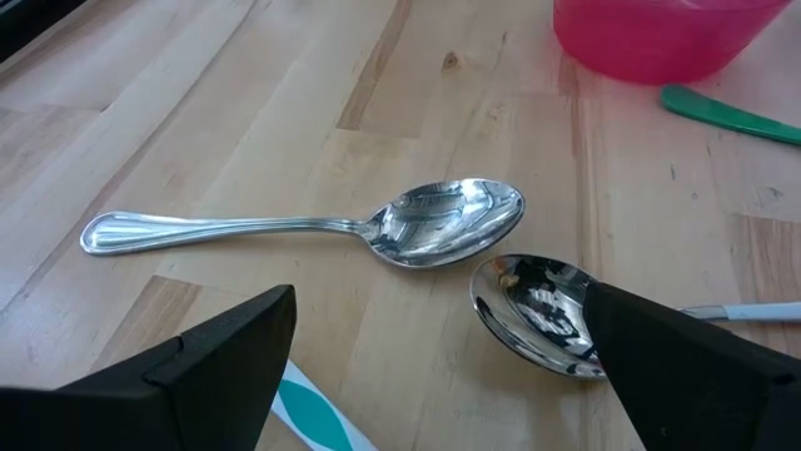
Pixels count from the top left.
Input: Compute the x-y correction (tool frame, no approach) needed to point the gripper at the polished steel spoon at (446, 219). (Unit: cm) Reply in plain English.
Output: 0.6 cm right and 0.7 cm up in the end effector's frame.
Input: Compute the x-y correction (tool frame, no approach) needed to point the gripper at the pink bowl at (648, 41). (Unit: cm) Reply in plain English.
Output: 10.9 cm right and 7.4 cm up in the end effector's frame.
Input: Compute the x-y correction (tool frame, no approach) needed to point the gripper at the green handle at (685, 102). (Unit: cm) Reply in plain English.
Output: 13.4 cm right and 4.6 cm up in the end effector's frame.
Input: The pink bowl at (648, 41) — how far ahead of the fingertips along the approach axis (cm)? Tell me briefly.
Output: Around 12.0 cm forward.
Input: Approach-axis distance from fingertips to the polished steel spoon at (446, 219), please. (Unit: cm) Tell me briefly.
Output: 4.8 cm more.
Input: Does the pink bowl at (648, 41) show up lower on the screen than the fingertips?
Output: No.
